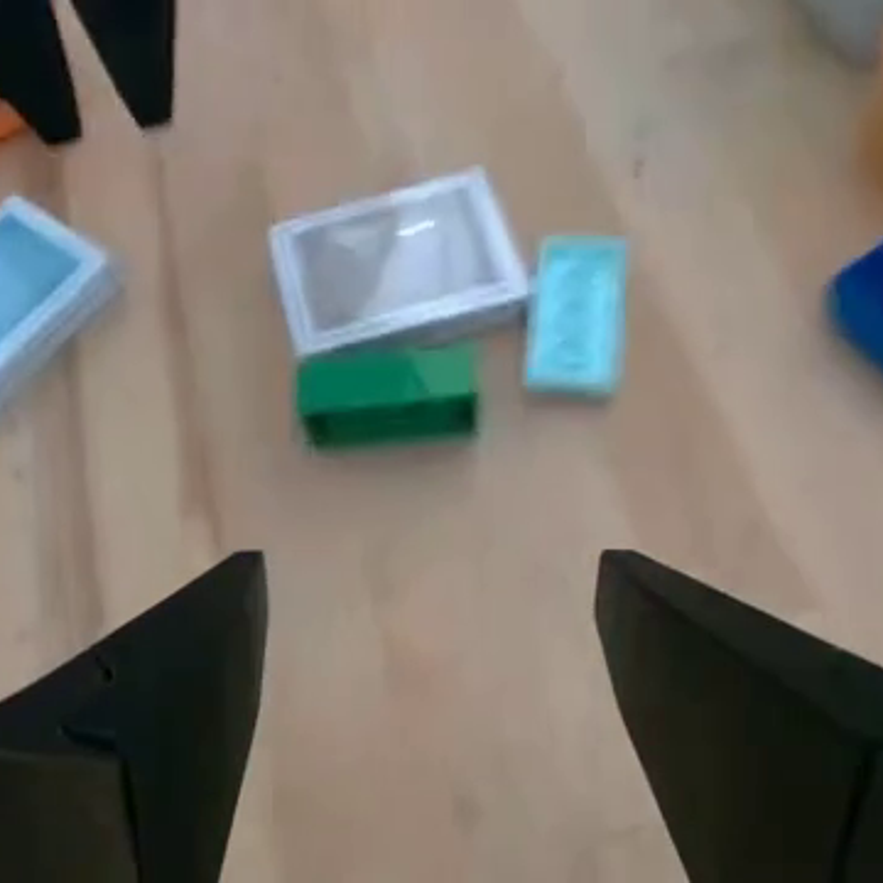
The green brick at pixel (381, 396) is at a depth of 27.2cm.
Measured end to end, the green brick at pixel (381, 396) is approximately 6.2cm.
